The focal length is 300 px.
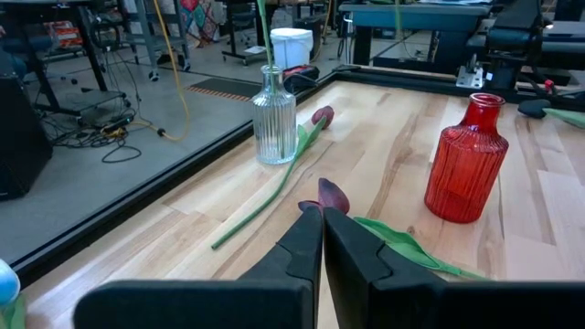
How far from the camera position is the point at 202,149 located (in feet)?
1.398

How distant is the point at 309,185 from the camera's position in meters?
0.376

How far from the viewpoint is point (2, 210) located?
168.4 cm

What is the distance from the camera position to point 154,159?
216.9cm

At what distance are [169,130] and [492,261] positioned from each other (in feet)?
8.713

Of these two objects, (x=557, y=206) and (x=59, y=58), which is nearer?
(x=557, y=206)

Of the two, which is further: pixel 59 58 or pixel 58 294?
pixel 59 58

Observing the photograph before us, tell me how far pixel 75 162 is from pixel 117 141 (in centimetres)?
36.3

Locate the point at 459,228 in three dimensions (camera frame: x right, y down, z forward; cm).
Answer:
(17.0, 6.4, 30.5)

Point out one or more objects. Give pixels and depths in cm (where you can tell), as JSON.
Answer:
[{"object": "clear vase", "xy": [273, 119]}, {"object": "red vase", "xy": [466, 169], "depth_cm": 28.5}]

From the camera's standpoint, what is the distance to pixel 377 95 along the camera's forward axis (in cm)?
65.9

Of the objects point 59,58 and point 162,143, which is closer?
point 162,143

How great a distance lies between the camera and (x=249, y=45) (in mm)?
5128

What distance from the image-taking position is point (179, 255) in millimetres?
280

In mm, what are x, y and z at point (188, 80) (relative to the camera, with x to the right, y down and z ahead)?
(-1380, -1120, 3826)

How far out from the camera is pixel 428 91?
67.3cm

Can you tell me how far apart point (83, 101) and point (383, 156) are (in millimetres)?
3542

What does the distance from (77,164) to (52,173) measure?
0.155 m
